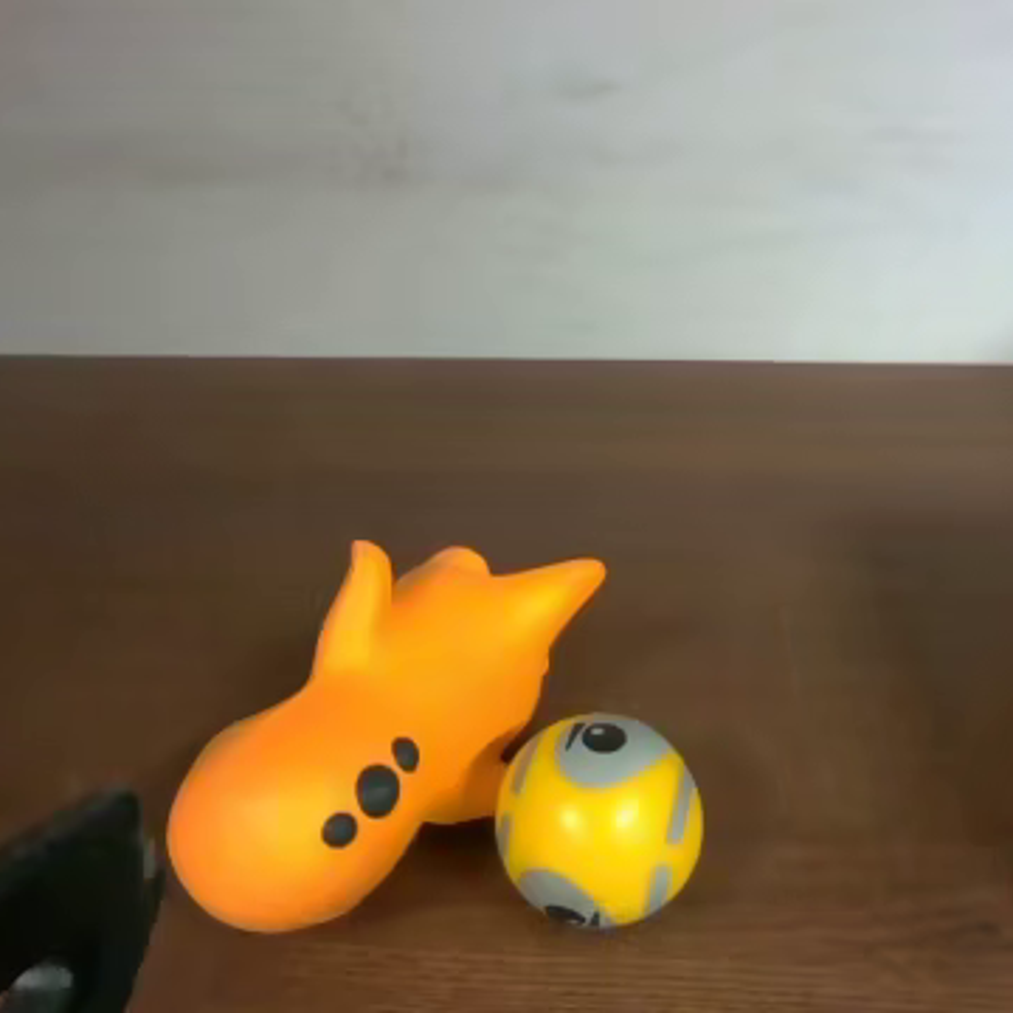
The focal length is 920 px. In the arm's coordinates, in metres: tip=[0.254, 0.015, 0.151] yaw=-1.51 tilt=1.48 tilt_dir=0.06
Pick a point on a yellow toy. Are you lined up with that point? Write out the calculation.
Yellow toy: at (597, 814)
Spot straight below the gripper: below the image
Error right in the image ≈ 0.001 m
Error up in the image ≈ 0.099 m
Image right, in the arm's axes = (cos(yaw), sin(yaw)) = (cos(-1.51), sin(-1.51)) = (0.061, -0.998)
Image up, in the arm's axes = (-sin(yaw), cos(yaw)) = (0.998, 0.061)
Move = error right × image right + error up × image up = 0.001 × (0.061, -0.998) + 0.099 × (0.998, 0.061) = (0.099, 0.005) m
Goal = tip + move = (0.254, 0.015) + (0.099, 0.005) = (0.353, 0.020) m
Distance to move = √(0.099² + 0.005²) = 0.099 m
Lined up (within 0.02 m)? 0.099 ≥ 0.02, so no
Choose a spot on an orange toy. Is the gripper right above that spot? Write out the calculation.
Orange toy: at (364, 761)
Spot straight below the gripper: below the image
Error right in the image ≈ -0.061 m
Error up in the image ≈ 0.109 m
Image right, in the arm's axes = (cos(yaw), sin(yaw)) = (cos(-1.51), sin(-1.51)) = (0.061, -0.998)
Image up, in the arm's axes = (-sin(yaw), cos(yaw)) = (0.998, 0.061)
Move = error right × image right + error up × image up = -0.061 × (0.061, -0.998) + 0.109 × (0.998, 0.061) = (0.105, 0.068) m
Goal = tip + move = (0.254, 0.015) + (0.105, 0.068) = (0.359, 0.083) m
Distance to move = √(0.105² + 0.068²) = 0.125 m
Lined up (within 0.02 m)? 0.125 ≥ 0.02, so no
